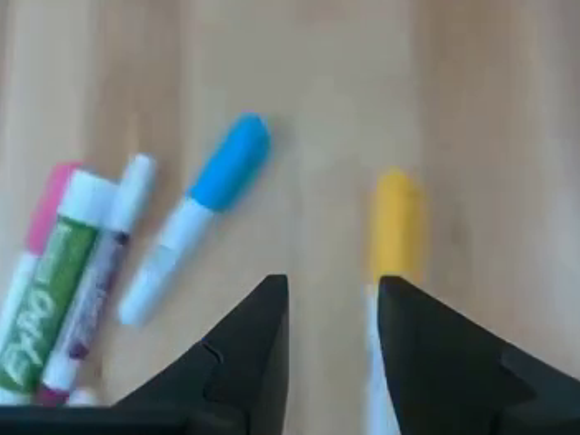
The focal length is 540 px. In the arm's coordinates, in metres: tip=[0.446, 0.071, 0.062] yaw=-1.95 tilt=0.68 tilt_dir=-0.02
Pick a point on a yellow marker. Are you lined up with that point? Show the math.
Yellow marker: pixel (395, 229)
Where the gripper would land if it went straight down: (374, 313)
Offset right in the picture ≈ 0.009 m
Offset up in the picture ≈ 0.025 m
Picture right, in the arm's axes = (cos(yaw), sin(yaw)) = (cos(-1.95), sin(-1.95)) = (-0.370, -0.929)
Picture up, in the arm's axes = (-sin(yaw), cos(yaw)) = (0.929, -0.370)
Move = offset right × picture right + offset up × picture up = 0.009 × (-0.370, -0.929) + 0.025 × (0.929, -0.370) = (0.020, -0.018) m
Target = tip + move = (0.446, 0.071) + (0.020, -0.018) = (0.466, 0.053) m
Distance to move = √(0.020² + (-0.018)²) = 0.027 m
Lined up (within 0.02 m)? 0.027 ≥ 0.02, so no
